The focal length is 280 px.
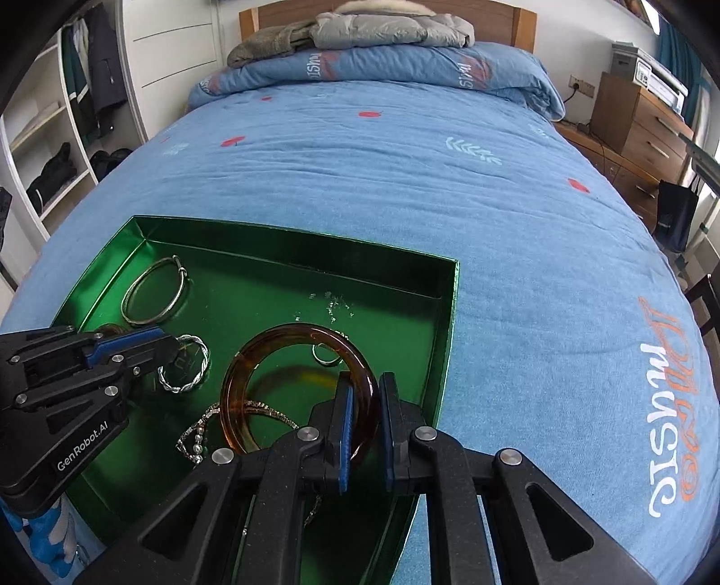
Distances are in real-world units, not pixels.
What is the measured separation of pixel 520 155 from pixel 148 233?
0.521 m

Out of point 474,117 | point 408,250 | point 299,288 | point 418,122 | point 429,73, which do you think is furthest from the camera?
point 429,73

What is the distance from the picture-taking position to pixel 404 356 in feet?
0.486

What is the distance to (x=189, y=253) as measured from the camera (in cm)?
19.8

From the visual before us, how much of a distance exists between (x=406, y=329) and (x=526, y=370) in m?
0.078

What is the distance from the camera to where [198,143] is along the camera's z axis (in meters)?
0.407

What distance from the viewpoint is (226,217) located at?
0.231 metres

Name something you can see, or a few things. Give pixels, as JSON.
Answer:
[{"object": "amber bangle", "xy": [288, 383]}]

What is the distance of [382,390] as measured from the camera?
0.106 metres

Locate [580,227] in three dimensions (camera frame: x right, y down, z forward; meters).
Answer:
(0.242, -0.090, 0.236)

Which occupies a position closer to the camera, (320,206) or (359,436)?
(359,436)

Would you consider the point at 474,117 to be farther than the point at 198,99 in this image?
No

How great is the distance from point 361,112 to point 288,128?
0.151 m

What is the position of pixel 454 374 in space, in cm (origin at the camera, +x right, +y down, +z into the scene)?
(4.8, 3.7, 14.3)

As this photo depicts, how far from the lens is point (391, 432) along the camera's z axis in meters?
0.080

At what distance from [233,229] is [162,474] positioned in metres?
0.166

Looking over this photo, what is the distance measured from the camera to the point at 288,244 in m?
0.171

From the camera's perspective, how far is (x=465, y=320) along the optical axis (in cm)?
16.5
